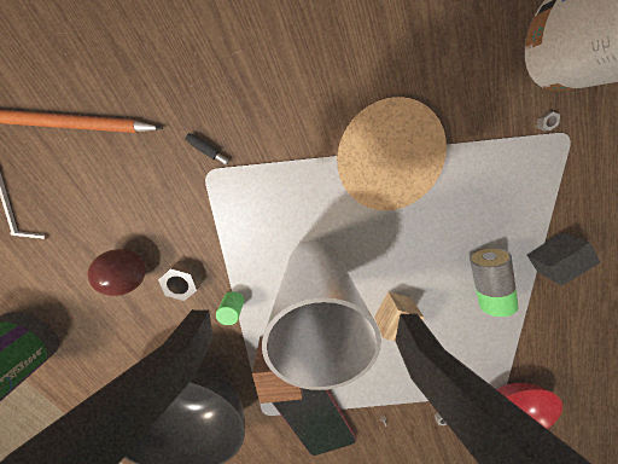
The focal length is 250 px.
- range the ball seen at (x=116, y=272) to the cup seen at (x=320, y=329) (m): 0.181
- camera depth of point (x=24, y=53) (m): 0.189
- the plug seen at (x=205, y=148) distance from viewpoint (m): 0.207
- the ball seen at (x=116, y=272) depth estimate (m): 0.215
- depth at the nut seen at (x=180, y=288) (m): 0.258
